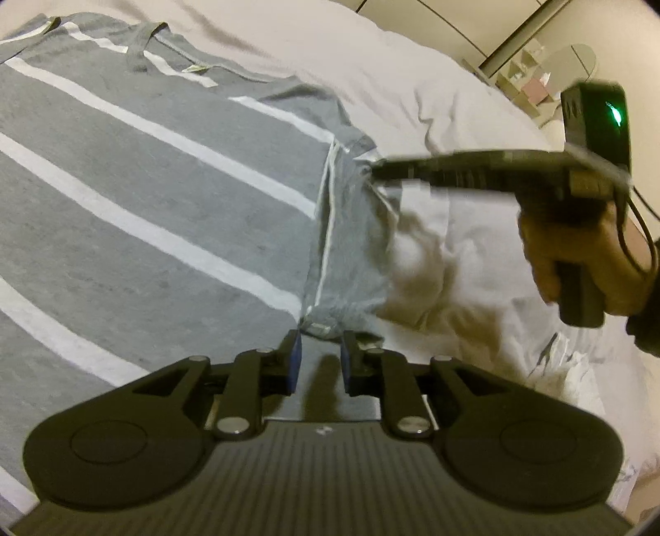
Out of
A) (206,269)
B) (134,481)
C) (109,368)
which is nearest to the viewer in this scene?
(134,481)

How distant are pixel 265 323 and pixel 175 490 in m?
0.11

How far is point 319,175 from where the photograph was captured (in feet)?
0.70

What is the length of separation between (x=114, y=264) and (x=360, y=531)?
14.5 centimetres

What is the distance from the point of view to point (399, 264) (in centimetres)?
21.3

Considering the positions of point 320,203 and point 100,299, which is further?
point 320,203

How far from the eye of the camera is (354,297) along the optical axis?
184 mm

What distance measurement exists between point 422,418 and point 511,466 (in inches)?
0.94

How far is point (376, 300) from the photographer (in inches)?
7.52

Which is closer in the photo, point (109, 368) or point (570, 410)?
point (570, 410)

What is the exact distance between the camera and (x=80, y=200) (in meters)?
0.12

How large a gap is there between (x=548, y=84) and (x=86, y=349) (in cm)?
216.2

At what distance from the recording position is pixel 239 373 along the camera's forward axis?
0.08m

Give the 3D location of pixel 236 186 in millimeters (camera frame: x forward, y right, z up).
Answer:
(175, -55, 50)

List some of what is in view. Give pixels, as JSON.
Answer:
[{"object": "white bed sheet", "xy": [412, 82]}]

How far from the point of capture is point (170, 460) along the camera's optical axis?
0.04 m

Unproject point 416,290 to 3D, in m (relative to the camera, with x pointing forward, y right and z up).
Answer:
(0.212, 0.062, -0.014)

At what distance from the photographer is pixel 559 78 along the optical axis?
1161mm
